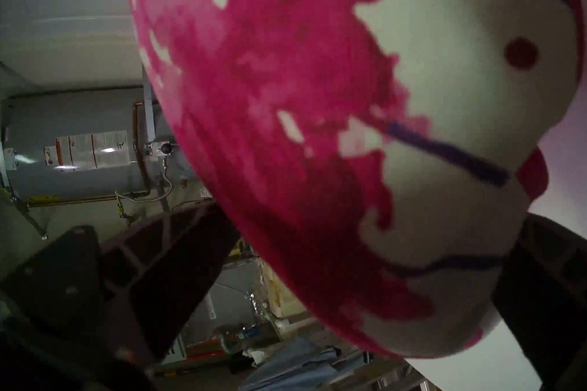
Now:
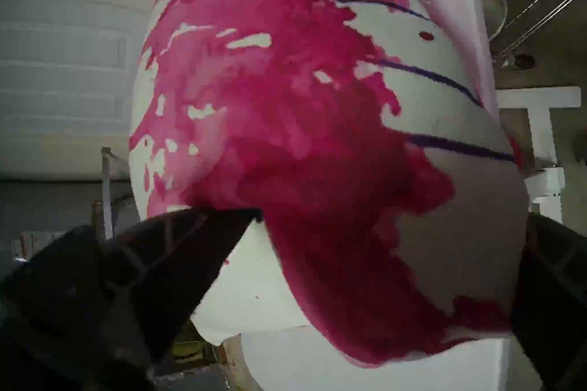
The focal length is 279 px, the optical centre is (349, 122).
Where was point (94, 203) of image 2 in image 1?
[135, 103]
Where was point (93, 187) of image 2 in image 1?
[135, 91]
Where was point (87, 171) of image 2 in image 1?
[128, 76]
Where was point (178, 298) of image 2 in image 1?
on the gripper
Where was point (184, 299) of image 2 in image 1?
on the gripper
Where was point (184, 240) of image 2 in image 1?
on the gripper
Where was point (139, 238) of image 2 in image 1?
on the gripper
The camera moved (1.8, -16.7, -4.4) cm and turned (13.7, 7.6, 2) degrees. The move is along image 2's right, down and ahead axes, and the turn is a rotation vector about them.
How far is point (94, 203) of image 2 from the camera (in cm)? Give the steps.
In image 1: (135, 103)
Lens distortion: too large to triangulate
Depth ≈ 122.9 cm
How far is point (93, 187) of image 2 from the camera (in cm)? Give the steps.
In image 1: (135, 91)
Lens distortion: too large to triangulate
Depth ≈ 134.6 cm
